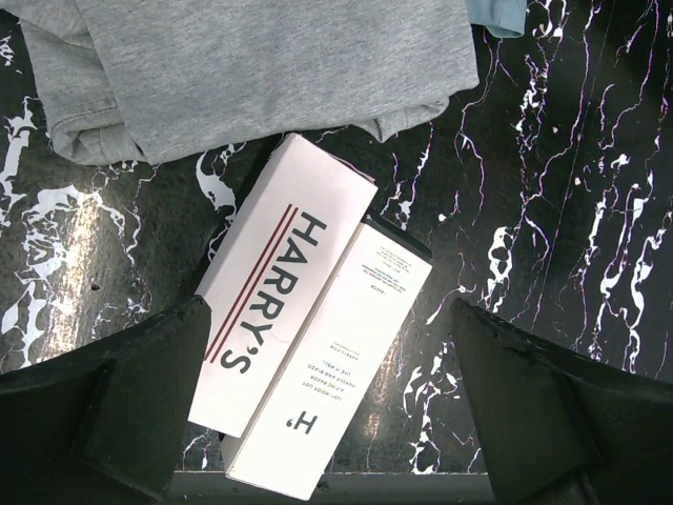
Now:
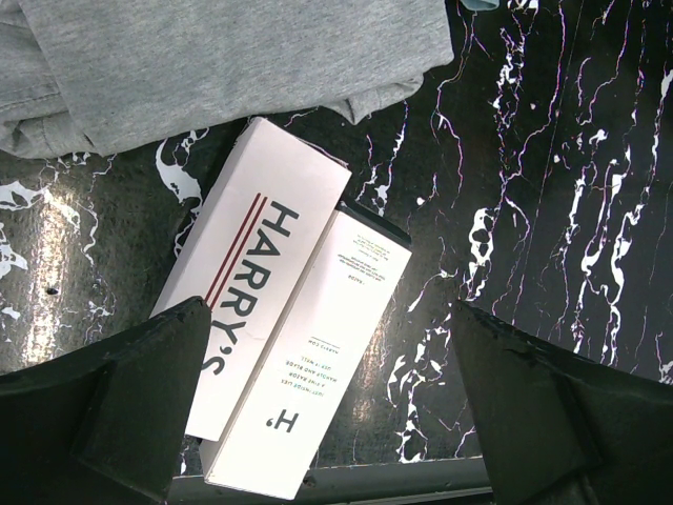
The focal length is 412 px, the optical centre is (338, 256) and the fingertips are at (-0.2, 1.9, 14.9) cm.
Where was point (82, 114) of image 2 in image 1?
[136, 126]
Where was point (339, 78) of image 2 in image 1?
[369, 99]
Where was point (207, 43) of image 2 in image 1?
[250, 65]
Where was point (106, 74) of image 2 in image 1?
[159, 91]
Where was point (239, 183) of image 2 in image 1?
[272, 194]
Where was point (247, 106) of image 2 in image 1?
[284, 123]
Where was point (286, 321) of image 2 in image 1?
[310, 326]
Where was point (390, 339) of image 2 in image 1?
[408, 350]
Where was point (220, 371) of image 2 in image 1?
[246, 370]
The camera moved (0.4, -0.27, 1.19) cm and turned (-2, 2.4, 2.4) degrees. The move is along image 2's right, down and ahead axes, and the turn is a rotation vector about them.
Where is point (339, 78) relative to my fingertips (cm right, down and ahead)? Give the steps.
Match in image 1: (369, 99)
Lens distortion: small
Without the rotation = (369, 99) rotated by (2, -2.4, -2.4) degrees = (345, 82)
Disparity in x = 345 - 339 = 6 px, too small to triangulate
Depth by eye ≈ 21.9 cm
Right of the camera = (x - centre x) * depth / focal length = (339 - 338) * 21.9 / 412 = 0.1 cm
Down from the camera = (y - centre y) * depth / focal length = (78 - 256) * 21.9 / 412 = -9.5 cm
From the fingertips = (right, down, depth) - fingertips = (0.1, -9.5, 21.9) - (-0.2, 1.9, 14.9) = (0.3, -11.4, 7.0) cm
If I closed now, would that point be between the fingertips? no
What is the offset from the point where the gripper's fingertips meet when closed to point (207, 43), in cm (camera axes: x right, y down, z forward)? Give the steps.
Match in image 1: (250, 65)
Lens distortion: small
Without the rotation = (250, 65) rotated by (2, -2.4, -2.4) degrees = (222, 49)
Disparity in x = 222 - 207 = 15 px
Pixels from centre = 222 - 338 = -116 px
Depth = (focal length * move right - pixels from centre * move ahead) / disparity = (412 * 0.4 - (-116) * 1.19) / 15 = (164.8 - (-138.04)) / 15 = 302.84 / 15 = 20.2 cm
Right of the camera ≈ -6.5 cm
Down from the camera ≈ -10.6 cm
From the fingertips = (right, down, depth) - fingertips = (-6.5, -10.6, 20.2) - (-0.2, 1.9, 14.9) = (-6.3, -12.5, 5.3) cm
If I closed now, would that point be between the fingertips? no
